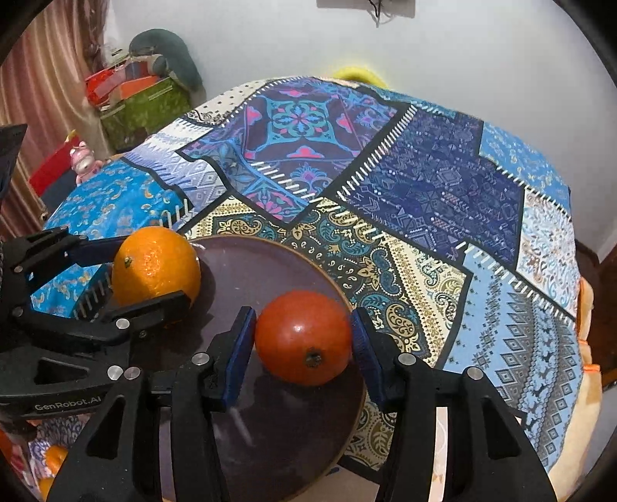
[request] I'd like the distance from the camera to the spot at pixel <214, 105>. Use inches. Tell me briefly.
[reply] I'd say 12.2 inches.
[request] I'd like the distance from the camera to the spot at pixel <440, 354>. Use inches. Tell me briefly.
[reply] I'd say 5.4 inches.
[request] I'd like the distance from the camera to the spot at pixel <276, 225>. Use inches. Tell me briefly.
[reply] I'd say 8.4 inches.
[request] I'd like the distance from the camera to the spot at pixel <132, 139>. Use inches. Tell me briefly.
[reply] I'd say 38.1 inches.
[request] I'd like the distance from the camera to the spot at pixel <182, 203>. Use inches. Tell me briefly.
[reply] I'd say 7.8 inches.
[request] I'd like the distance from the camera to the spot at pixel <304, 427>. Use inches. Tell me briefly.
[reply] I'd say 3.9 inches.
